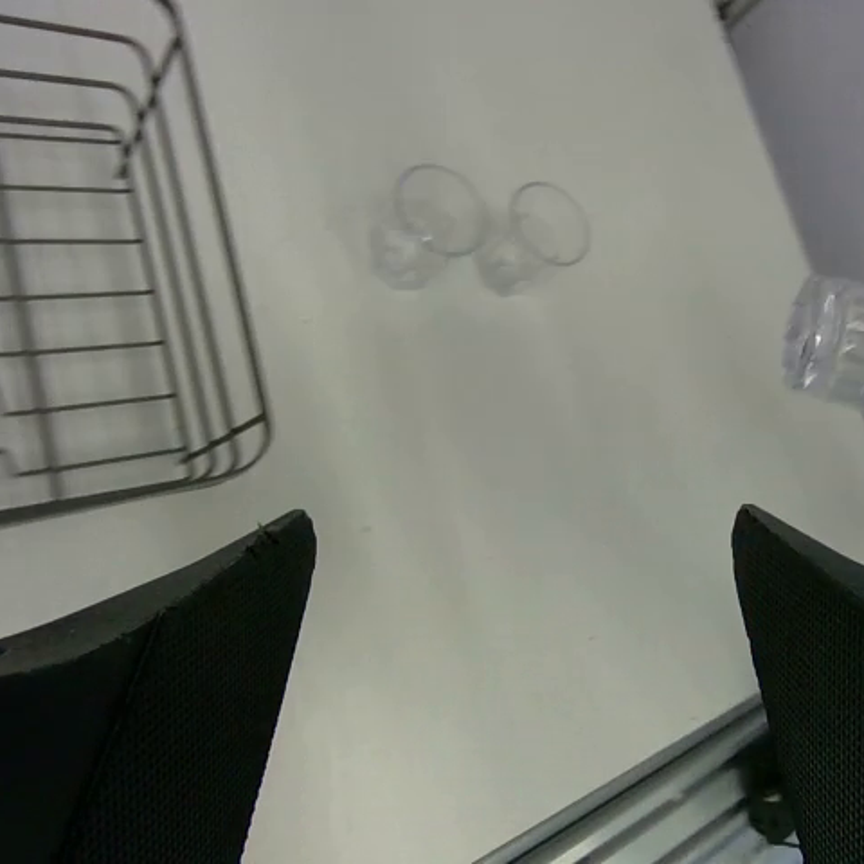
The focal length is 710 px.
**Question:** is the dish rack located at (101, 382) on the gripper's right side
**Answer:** No.

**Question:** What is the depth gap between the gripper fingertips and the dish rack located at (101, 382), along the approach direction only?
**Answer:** About 0.181 meters.

